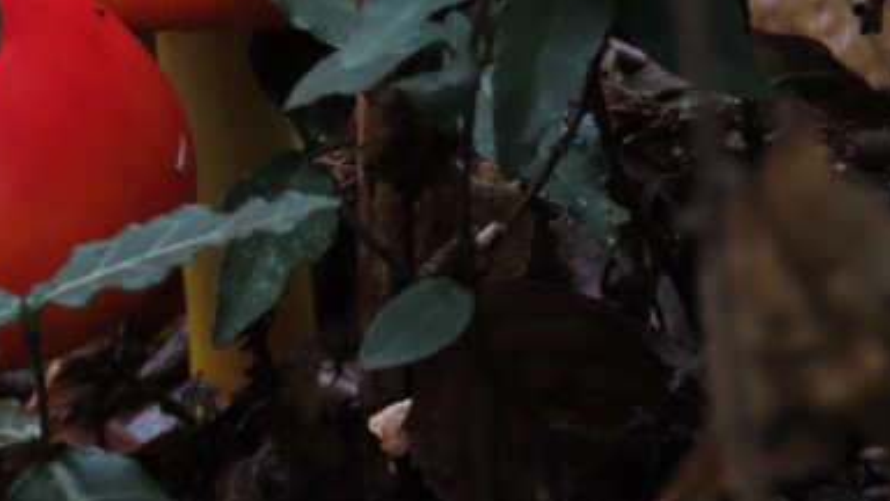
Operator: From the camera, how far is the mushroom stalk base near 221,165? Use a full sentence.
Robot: The mushroom stalk base near 221,165 lies at roughly 53.3 centimetres from the camera.
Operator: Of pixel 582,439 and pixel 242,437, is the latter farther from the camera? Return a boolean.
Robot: True
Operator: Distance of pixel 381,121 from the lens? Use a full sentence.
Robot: Pixel 381,121 appears at a camera distance of 44.3 centimetres.
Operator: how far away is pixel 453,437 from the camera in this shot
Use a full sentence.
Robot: Pixel 453,437 is at a depth of 42.0 centimetres.
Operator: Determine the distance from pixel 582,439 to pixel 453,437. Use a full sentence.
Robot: Pixel 582,439 and pixel 453,437 sit about 1.9 centimetres from each other.
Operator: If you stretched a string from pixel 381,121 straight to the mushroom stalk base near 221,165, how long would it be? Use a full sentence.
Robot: From pixel 381,121 to the mushroom stalk base near 221,165 it is 9.3 centimetres.
